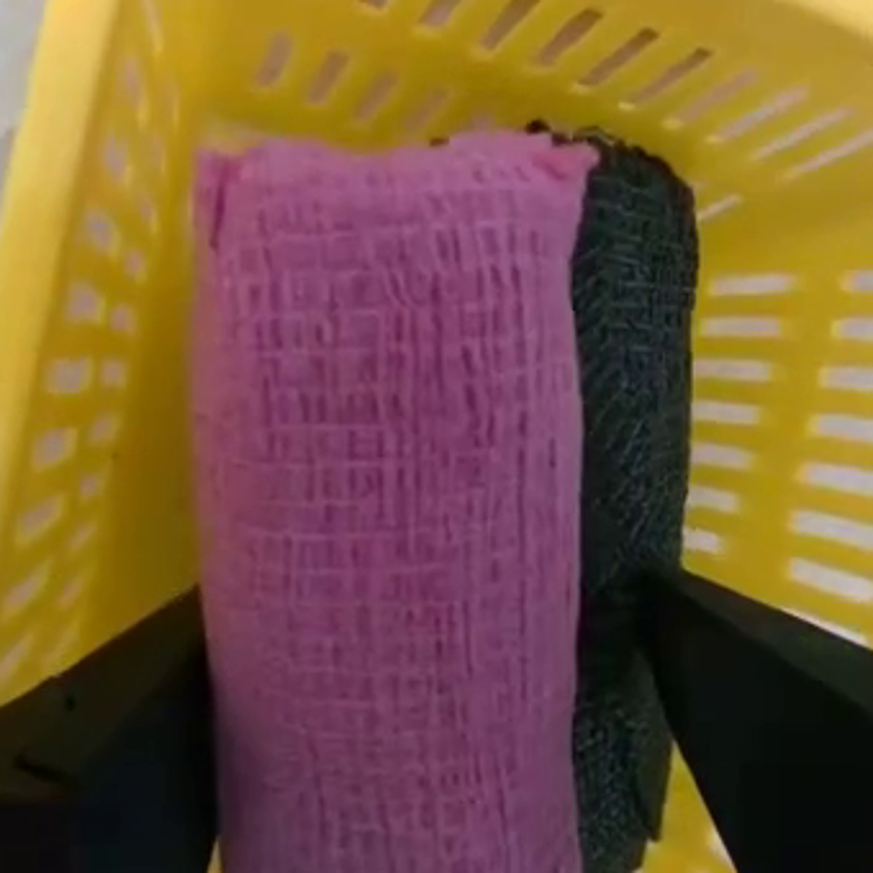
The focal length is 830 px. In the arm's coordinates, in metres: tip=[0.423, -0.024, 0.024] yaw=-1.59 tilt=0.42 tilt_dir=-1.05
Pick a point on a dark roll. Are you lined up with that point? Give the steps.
Dark roll: at (625, 627)
Spot straight below the gripper: (451, 598)
Error right in the image ≈ 0.015 m
Error up in the image ≈ 0.000 m
Image right, in the arm's axes = (cos(yaw), sin(yaw)) = (cos(-1.59), sin(-1.59)) = (-0.019, -1.000)
Image up, in the arm's axes = (-sin(yaw), cos(yaw)) = (1.000, -0.019)
Move = error right * image right + error up * image up = 0.015 * (-0.019, -1.000) + 0.000 * (1.000, -0.019) = (0.000, -0.015) m
New position = tip + move = (0.423, -0.024) + (0.000, -0.015) = (0.423, -0.039) m
Distance to move = sqrt(0.000^2 + (-0.015)^2) = 0.015 m
Lined up (within 0.02 m)? 0.015 < 0.02, so yes
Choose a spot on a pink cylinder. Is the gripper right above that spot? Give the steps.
Pink cylinder: at (381, 445)
Spot straight below the gripper: (451, 598)
Error right in the image ≈ -0.021 m
Error up in the image ≈ 0.026 m
Image right, in the arm's axes = (cos(yaw), sin(yaw)) = (cos(-1.59), sin(-1.59)) = (-0.019, -1.000)
Image up, in the arm's axes = (-sin(yaw), cos(yaw)) = (1.000, -0.019)
Move = error right * image right + error up * image up = -0.021 * (-0.019, -1.000) + 0.026 * (1.000, -0.019) = (0.026, 0.021) m
New position = tip + move = (0.423, -0.024) + (0.026, 0.021) = (0.449, -0.003) m
Distance to move = sqrt(0.026^2 + 0.021^2) = 0.033 m
Lined up (within 0.02 m)? 0.033 >= 0.02, so no
